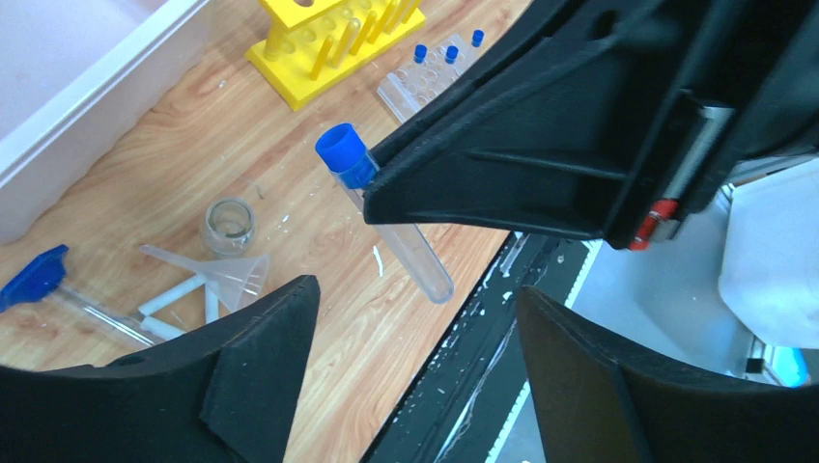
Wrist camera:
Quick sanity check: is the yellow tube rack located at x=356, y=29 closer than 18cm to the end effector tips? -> Nope.
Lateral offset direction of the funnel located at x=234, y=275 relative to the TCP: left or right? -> I'm going with left.
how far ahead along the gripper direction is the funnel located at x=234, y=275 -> 0.131m ahead.
